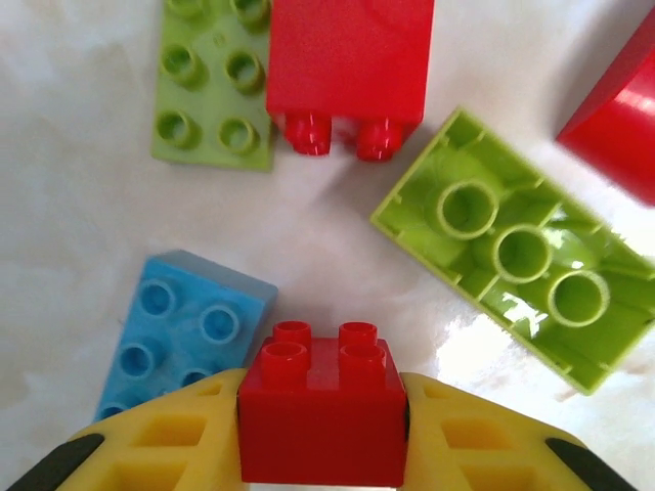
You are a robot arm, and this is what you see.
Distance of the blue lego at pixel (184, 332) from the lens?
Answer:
Looks like 9.8 cm.
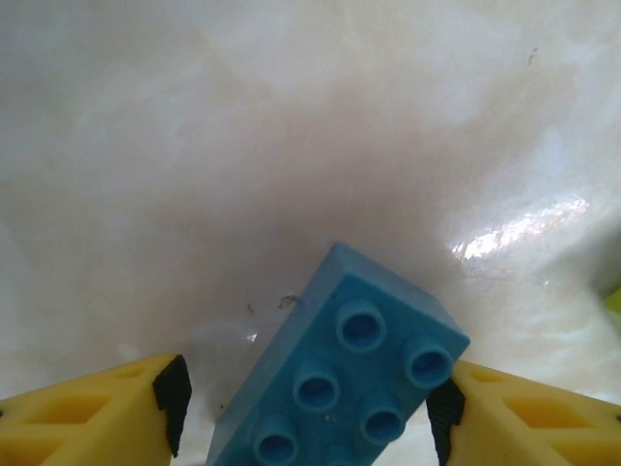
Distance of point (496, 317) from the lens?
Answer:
Looks like 9.8 cm.
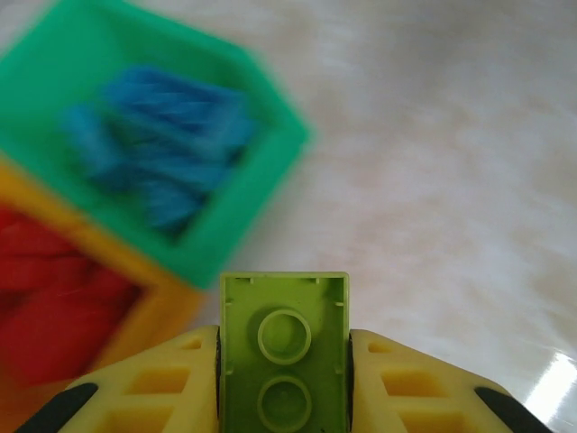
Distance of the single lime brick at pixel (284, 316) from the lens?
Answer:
Looks like 8.5 cm.
